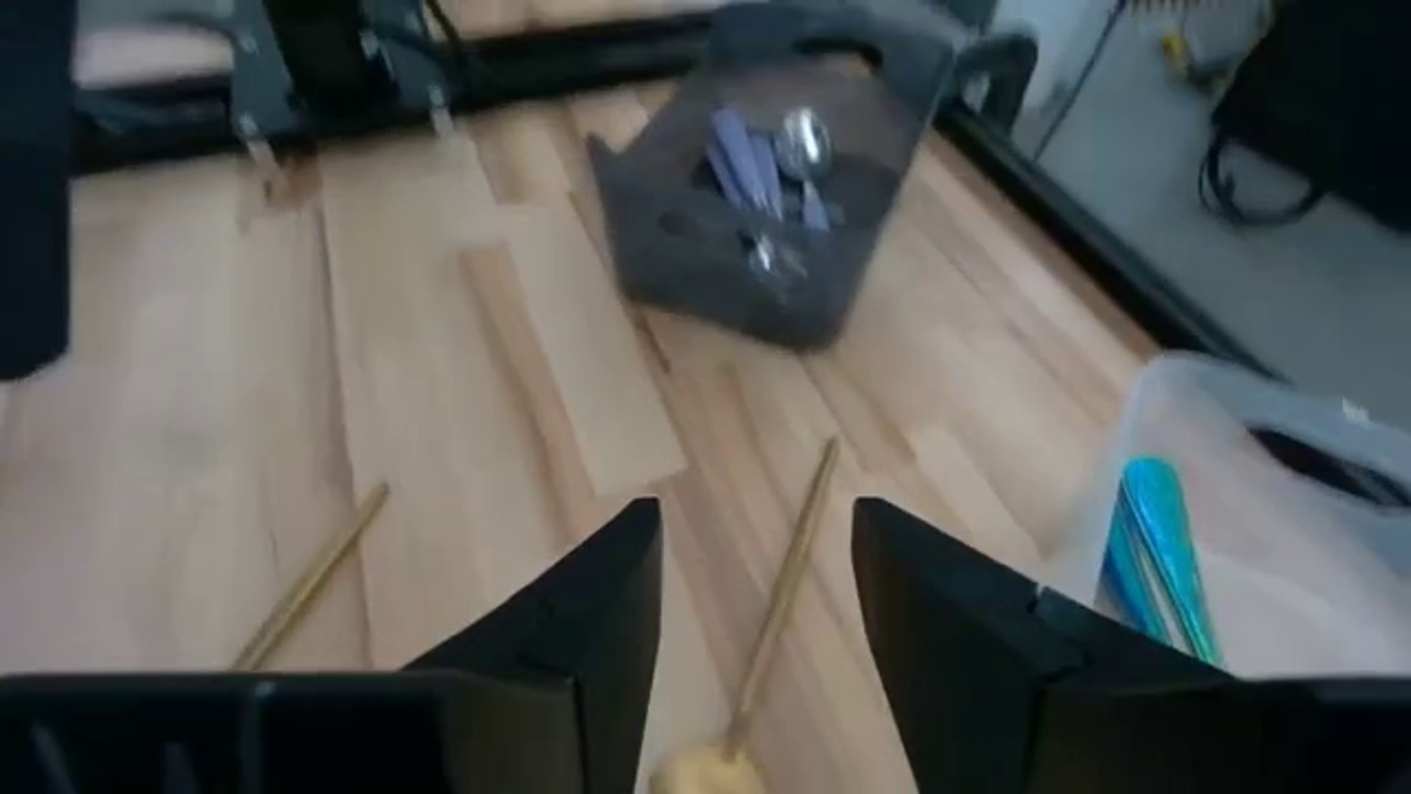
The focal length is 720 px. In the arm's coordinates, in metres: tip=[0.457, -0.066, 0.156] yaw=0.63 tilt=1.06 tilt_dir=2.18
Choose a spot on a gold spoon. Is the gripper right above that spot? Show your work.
Gold spoon: at (761, 642)
Spot straight below the gripper: (719, 775)
Error right in the picture ≈ 0.016 m
Error up in the picture ≈ 0.044 m
Picture right, in the arm's axes = (cos(yaw), sin(yaw)) = (cos(0.63), sin(0.63)) = (0.808, 0.589)
Picture up, in the arm's axes = (-sin(yaw), cos(yaw)) = (-0.589, 0.808)
Move = error right × picture right + error up × picture up = 0.016 × (0.808, 0.589) + 0.044 × (-0.589, 0.808) = (-0.013, 0.045) m
New position = tip + move = (0.457, -0.066) + (-0.013, 0.045) = (0.444, -0.021) m
Distance to move = √((-0.013)² + 0.045²) = 0.047 m
Lined up (within 0.02 m)? 0.047 ≥ 0.02, so no
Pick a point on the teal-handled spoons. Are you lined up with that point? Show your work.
Teal-handled spoons: at (1151, 554)
Spot straight below the gripper: (719, 775)
Error right in the picture ≈ 0.159 m
Error up in the picture ≈ 0.069 m
Picture right, in the arm's axes = (cos(yaw), sin(yaw)) = (cos(0.63), sin(0.63)) = (0.808, 0.589)
Picture up, in the arm's axes = (-sin(yaw), cos(yaw)) = (-0.589, 0.808)
Move = error right × picture right + error up × picture up = 0.159 × (0.808, 0.589) + 0.069 × (-0.589, 0.808) = (0.088, 0.149) m
New position = tip + move = (0.457, -0.066) + (0.088, 0.149) = (0.545, 0.083) m
Distance to move = √(0.088² + 0.149²) = 0.173 m
Lined up (within 0.02 m)? 0.173 ≥ 0.02, so no
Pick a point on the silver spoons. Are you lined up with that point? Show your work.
Silver spoons: at (761, 173)
Spot straight below the gripper: (719, 775)
Error right in the picture ≈ 0.029 m
Error up in the picture ≈ 0.319 m
Picture right, in the arm's axes = (cos(yaw), sin(yaw)) = (cos(0.63), sin(0.63)) = (0.808, 0.589)
Picture up, in the arm's axes = (-sin(yaw), cos(yaw)) = (-0.589, 0.808)
Move = error right × picture right + error up × picture up = 0.029 × (0.808, 0.589) + 0.319 × (-0.589, 0.808) = (-0.164, 0.275) m
New position = tip + move = (0.457, -0.066) + (-0.164, 0.275) = (0.293, 0.209) m
Distance to move = √((-0.164)² + 0.275²) = 0.320 m
Lined up (within 0.02 m)? 0.320 ≥ 0.02, so no
